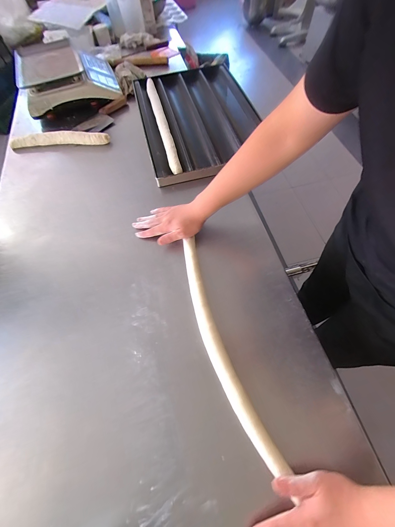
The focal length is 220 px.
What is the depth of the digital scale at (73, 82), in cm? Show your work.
Edge pixels: (17, 87), (109, 65)
Real size ~ 37.7 cm
Apparent size = sqrt((109 - 17)**2 + (87 - 65)**2) = 95 px
Depth = focal length * real size / apparent size = 220 * 37.7 / 95 = 87.3 cm
